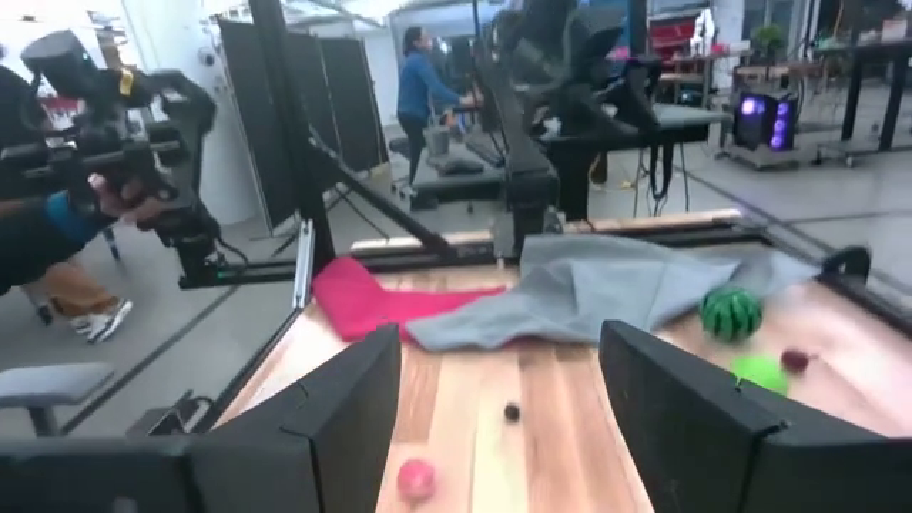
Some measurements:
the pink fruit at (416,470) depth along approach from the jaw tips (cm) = 18.7
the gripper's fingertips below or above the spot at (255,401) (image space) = above
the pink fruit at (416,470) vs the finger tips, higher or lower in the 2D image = lower
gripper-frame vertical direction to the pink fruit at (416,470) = down
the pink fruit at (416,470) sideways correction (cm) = left: 4.4
